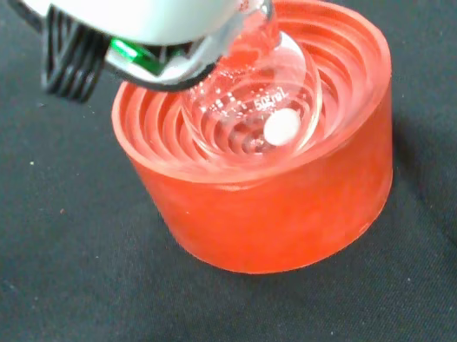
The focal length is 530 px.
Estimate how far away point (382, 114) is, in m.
0.162
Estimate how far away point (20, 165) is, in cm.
25.6
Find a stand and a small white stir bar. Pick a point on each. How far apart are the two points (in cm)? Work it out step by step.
Stand: pixel (274, 208), depth ≈ 15.9 cm
Small white stir bar: pixel (281, 128), depth ≈ 16.6 cm
Difference in the image plane ≈ 2.6 cm
Depth difference = 16.6 - 15.9 = 0.7 cm
Distance = √(difference in the image plane² + depth difference²) = √(2.6² + 0.7²) = 2.7 cm
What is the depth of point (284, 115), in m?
0.166
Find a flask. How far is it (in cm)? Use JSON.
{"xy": [253, 104], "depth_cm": 16.6}
